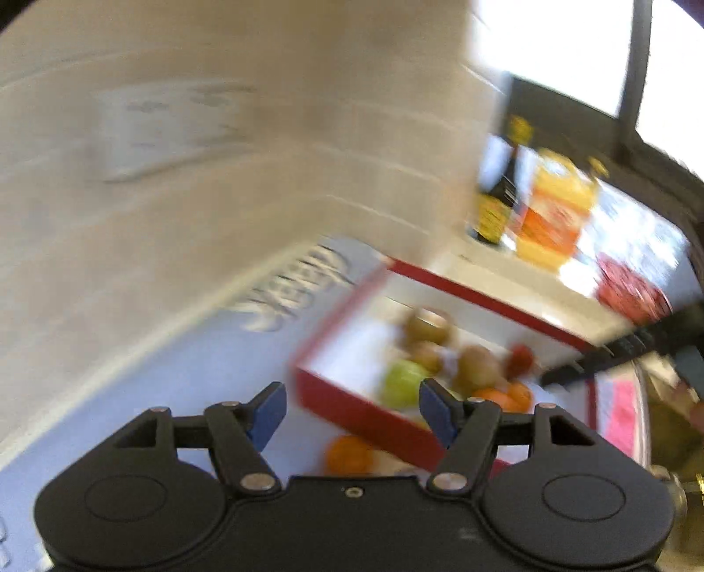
The distance between the lens and point (303, 353) is 291 mm.
The distance between the lens and point (280, 334) is 384 mm.
The distance between the lens and point (308, 386) is 293 mm.
